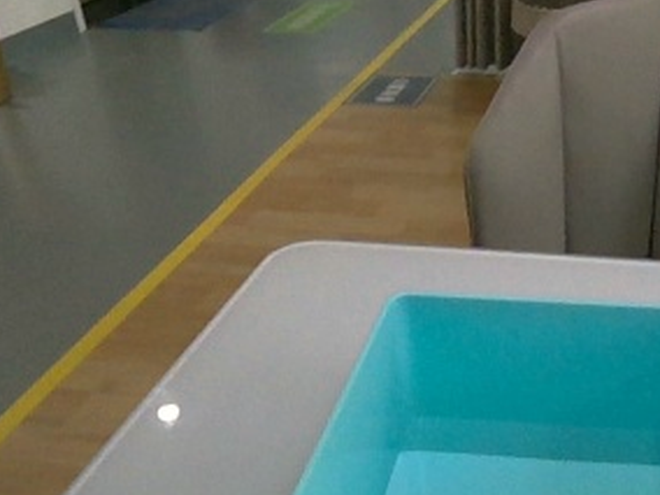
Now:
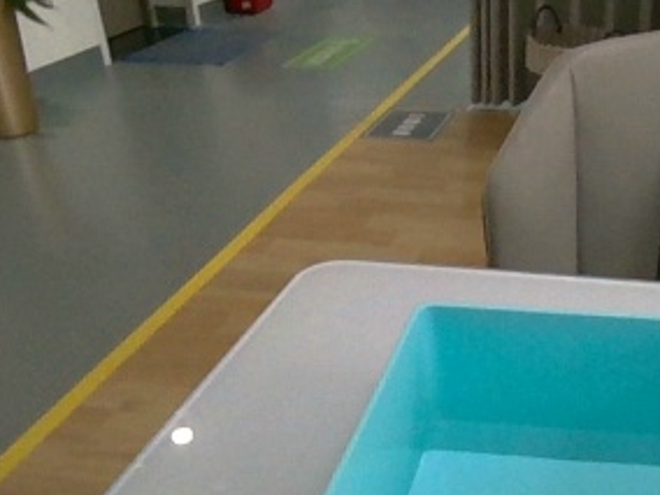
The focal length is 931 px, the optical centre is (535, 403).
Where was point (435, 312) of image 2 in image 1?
[410, 302]
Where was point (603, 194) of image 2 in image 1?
[591, 166]
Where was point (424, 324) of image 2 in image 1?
[397, 315]
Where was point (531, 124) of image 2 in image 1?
[514, 91]
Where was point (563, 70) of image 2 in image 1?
[548, 34]
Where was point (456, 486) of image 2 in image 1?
[435, 491]
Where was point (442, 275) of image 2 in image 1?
[422, 255]
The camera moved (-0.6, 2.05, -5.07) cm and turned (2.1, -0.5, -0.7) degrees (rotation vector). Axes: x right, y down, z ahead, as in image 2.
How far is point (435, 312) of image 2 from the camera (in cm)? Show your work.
Match in image 1: (410, 302)
Lens distortion: small
With the camera's turn undone = (410, 302) rotated by (-2.1, 0.5, 0.7) degrees = (420, 335)
Parallax in y = 335 - 312 = 23 px
Pixels from centre = 335 - 403 = -68 px
Depth = (focal length * move down - pixels from centre * move ahead) / parallax = (931 * 2.05 - (-68) * (-5.07)) / 23 = (1908.55 - 344.76) / 23 = 1563.79 / 23 = 68.0 cm
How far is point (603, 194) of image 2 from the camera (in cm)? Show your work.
Match in image 1: (591, 166)
Lens distortion: small
With the camera's turn undone = (591, 166) rotated by (-2.1, 0.5, 0.7) degrees = (601, 203)
Parallax in y = 203 - 194 = 9 px, too small to triangulate
Depth: about 108.6 cm
